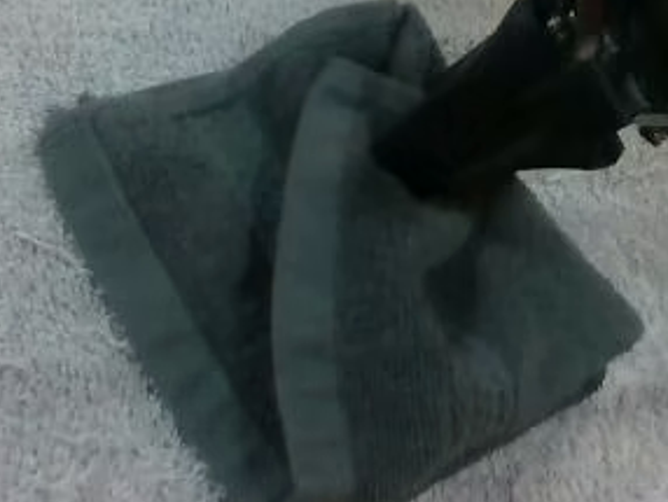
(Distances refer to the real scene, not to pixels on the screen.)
d(the spot at column 10, row 419, the spot at column 129, row 78):
10 cm
depth at the spot at column 181, row 134:
38 cm
lens-to-spot at column 603, row 1 distance:
33 cm
the spot at column 181, row 17 depth value:
42 cm
